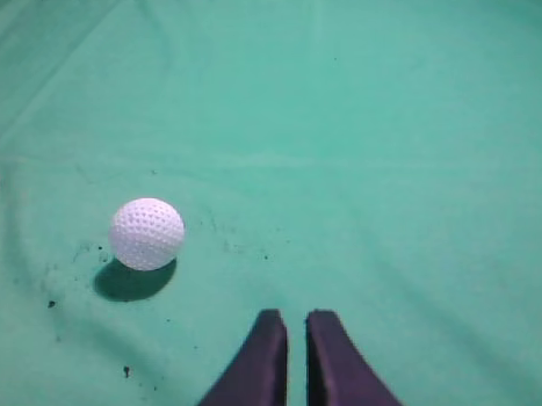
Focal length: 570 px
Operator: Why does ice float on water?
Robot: Ice floats because it is less dense than liquid water.
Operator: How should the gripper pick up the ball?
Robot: Center the fingers on either side of its widest part and close gently so it doesn't roll away.
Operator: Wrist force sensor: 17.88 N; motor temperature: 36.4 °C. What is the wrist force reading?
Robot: The wrist force sensor reads 17.88 N.
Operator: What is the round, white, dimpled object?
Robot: A dimpled ball, like a golf ball
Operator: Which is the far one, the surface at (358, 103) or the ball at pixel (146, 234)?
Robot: The surface at (358, 103) sits farther back.
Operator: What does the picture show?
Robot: A white dimpled ball rests on a green surface with a few dark specks, with the dark tips of a gripper at the bottom edge.
